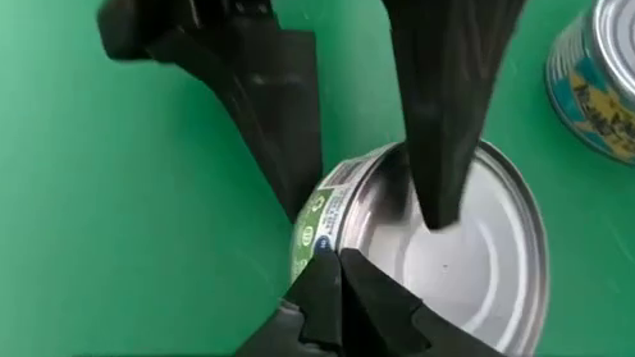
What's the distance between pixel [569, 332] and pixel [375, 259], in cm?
About 10.4 cm.
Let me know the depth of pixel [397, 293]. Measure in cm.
About 7.7 cm.
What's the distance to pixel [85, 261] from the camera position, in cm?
About 17.3 cm.
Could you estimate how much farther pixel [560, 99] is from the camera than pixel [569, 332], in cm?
About 2.8 cm.
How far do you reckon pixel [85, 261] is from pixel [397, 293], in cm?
About 15.0 cm.
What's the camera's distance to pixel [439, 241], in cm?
About 12.7 cm.
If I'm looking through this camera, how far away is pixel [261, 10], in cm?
About 14.5 cm.
